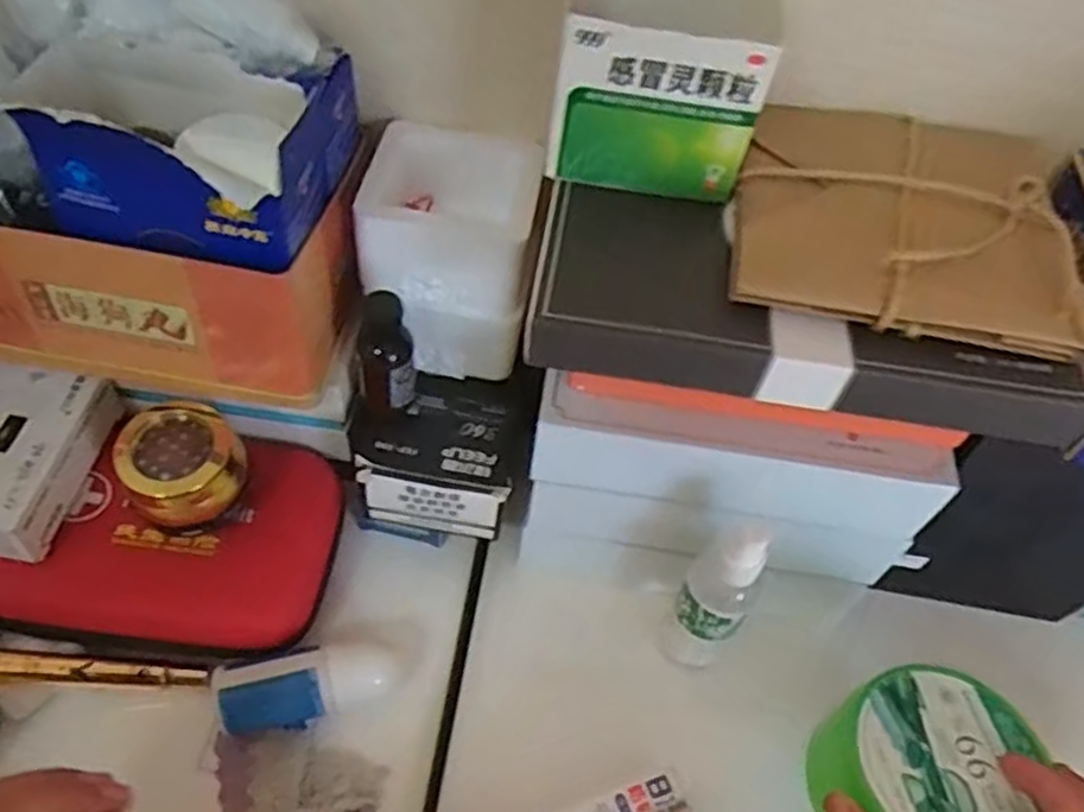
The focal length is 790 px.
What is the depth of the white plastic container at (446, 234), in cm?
45.1
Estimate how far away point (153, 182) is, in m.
0.331
